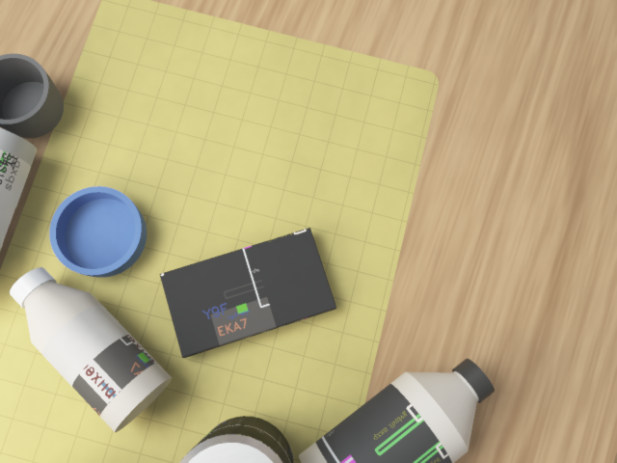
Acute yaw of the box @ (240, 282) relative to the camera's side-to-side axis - 18 deg
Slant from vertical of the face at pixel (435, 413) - 80 deg
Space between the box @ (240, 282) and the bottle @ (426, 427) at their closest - 0.069 meters
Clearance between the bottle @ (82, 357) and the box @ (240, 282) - 0.015 meters
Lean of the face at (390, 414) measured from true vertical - 50 deg
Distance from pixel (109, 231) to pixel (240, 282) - 0.117 meters
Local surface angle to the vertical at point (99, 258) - 90 deg
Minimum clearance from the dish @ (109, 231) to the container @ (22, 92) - 0.065 meters
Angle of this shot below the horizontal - 78 deg
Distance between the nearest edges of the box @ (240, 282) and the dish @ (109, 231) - 0.025 meters
